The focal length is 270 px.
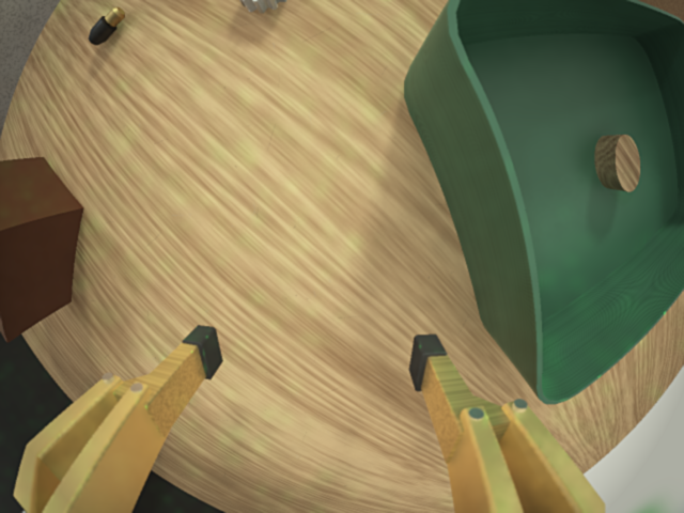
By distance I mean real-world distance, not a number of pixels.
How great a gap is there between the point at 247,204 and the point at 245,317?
7.3 cm

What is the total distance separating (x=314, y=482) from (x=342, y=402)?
156mm

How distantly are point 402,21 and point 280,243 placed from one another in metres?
0.151

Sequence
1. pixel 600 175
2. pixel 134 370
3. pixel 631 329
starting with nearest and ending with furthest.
pixel 631 329 → pixel 600 175 → pixel 134 370

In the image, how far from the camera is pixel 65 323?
0.598ft

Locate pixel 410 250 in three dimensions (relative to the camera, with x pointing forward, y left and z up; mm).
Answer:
(149, -39, 3)

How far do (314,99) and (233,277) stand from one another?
0.114 m

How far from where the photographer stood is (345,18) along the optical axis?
111mm

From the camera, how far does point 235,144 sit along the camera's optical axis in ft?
0.440

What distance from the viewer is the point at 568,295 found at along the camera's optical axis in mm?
152

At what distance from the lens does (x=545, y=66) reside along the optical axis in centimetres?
10.7

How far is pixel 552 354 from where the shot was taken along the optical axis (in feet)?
0.420

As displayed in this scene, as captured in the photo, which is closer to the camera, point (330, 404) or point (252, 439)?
point (330, 404)

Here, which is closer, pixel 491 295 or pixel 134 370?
pixel 491 295

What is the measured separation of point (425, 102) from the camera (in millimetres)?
98

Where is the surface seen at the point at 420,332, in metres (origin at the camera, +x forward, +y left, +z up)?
(0.164, -0.051, -0.050)

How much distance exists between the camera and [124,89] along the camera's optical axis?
120 millimetres
